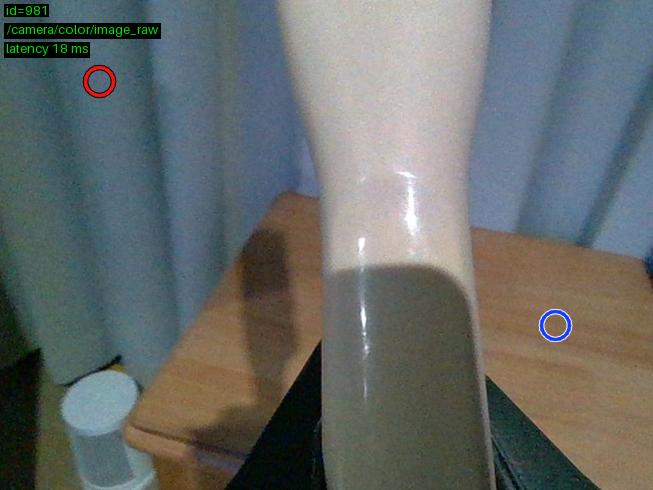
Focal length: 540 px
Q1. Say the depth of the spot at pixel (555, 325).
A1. 540 millimetres

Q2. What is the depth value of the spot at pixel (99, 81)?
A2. 617 millimetres

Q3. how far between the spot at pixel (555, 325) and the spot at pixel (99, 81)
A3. 571 millimetres

